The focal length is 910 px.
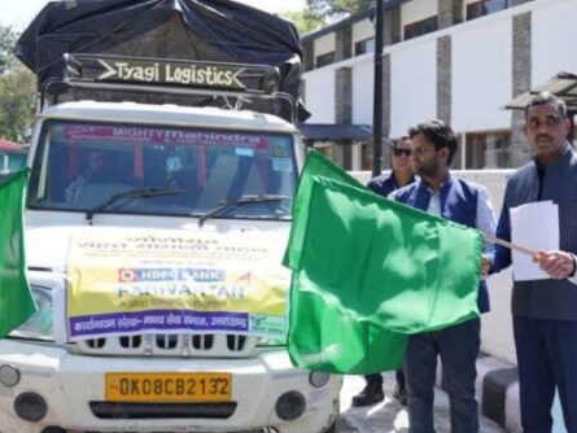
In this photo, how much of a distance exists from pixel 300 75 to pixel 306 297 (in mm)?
5031

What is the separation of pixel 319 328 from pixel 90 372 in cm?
110

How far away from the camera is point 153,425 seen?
14.3ft

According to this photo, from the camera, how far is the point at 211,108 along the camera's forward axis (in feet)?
21.2

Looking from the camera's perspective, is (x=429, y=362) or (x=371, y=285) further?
(x=429, y=362)

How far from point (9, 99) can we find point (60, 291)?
77.5 meters

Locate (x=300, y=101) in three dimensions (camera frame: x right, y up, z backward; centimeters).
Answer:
(11, 114, -914)

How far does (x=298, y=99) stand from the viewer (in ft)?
29.3

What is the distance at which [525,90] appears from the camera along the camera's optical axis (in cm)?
2342

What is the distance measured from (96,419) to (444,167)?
7.67 ft

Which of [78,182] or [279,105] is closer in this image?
[78,182]

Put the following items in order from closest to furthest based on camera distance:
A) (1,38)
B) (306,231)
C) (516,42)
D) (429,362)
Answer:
(306,231) → (429,362) → (516,42) → (1,38)

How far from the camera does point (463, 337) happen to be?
5.03 metres

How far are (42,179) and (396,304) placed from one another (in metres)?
2.55

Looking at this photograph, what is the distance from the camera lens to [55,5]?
8733 millimetres

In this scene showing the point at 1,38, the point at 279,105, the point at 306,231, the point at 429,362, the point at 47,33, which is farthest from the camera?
the point at 1,38

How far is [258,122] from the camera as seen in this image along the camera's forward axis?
19.6ft

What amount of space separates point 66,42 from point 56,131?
3.17 m

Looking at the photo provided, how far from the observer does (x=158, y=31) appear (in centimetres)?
878

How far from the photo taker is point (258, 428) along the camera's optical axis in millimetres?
4505

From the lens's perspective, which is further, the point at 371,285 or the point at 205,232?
the point at 205,232

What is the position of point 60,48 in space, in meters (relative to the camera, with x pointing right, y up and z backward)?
(-2.17, 1.60, -8.58)

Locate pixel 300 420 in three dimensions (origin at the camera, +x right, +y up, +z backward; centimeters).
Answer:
(6, -102, -455)
